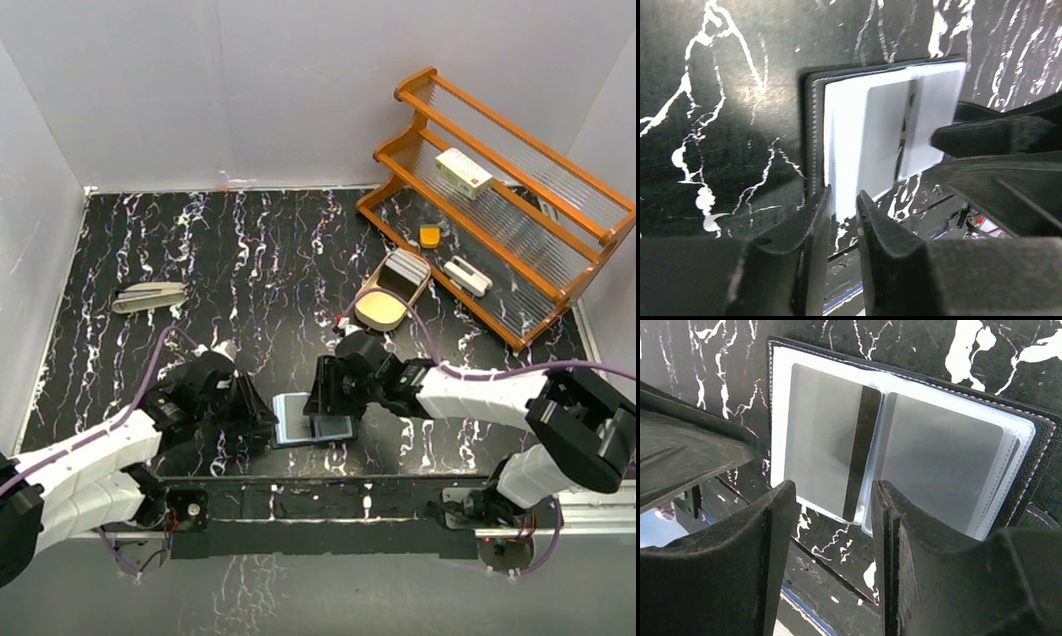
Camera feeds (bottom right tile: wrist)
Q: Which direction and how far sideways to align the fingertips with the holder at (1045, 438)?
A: 8.2 cm right
